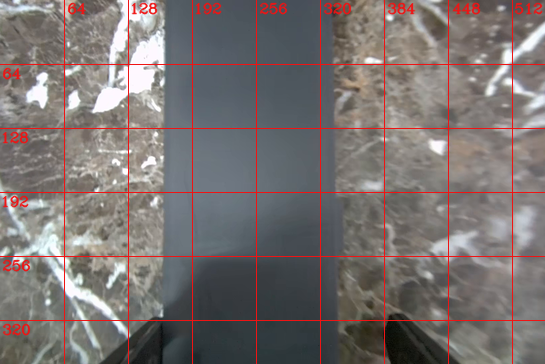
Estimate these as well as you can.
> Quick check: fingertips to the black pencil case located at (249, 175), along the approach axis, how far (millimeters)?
approx. 38 millimeters
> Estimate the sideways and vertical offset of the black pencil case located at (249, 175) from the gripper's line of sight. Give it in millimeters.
12 millimeters left / 51 millimeters up
